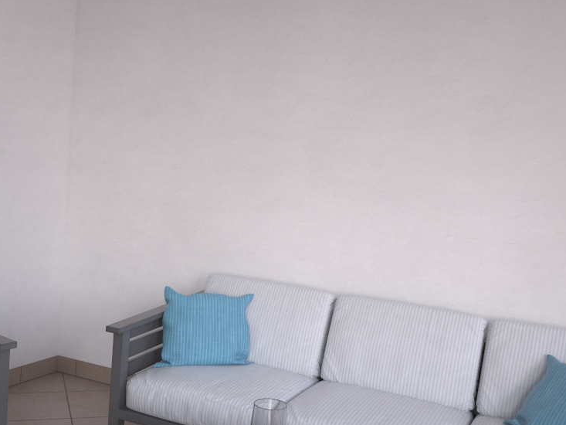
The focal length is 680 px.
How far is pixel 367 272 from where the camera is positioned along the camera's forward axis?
322 centimetres

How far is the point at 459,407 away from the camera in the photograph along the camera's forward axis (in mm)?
2749

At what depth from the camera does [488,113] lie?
299 centimetres

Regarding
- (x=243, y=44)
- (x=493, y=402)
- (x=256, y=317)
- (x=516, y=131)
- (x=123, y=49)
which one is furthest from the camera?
(x=123, y=49)

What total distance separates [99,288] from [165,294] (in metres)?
0.95

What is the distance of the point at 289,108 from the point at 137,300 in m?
1.35

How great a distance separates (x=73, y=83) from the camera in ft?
12.8

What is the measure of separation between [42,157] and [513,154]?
2428 mm

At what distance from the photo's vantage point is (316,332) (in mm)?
3053

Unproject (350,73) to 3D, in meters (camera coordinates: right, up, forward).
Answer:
(0.32, 0.65, 3.24)

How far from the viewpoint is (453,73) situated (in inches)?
120

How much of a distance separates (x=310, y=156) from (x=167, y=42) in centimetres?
101

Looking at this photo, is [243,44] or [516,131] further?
[243,44]

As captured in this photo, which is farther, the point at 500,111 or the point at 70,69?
the point at 70,69

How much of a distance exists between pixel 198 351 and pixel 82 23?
2044 millimetres

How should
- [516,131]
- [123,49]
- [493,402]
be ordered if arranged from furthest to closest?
[123,49]
[516,131]
[493,402]

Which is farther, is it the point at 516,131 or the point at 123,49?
the point at 123,49

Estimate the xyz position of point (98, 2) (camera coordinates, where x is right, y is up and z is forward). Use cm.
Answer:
(-102, 116, 382)

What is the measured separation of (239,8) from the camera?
3464 millimetres

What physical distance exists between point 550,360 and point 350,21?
173 centimetres

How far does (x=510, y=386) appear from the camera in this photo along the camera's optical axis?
8.79 feet

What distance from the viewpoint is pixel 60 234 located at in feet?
12.9

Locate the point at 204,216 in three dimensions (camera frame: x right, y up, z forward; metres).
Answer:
(-0.41, -0.02, 3.57)
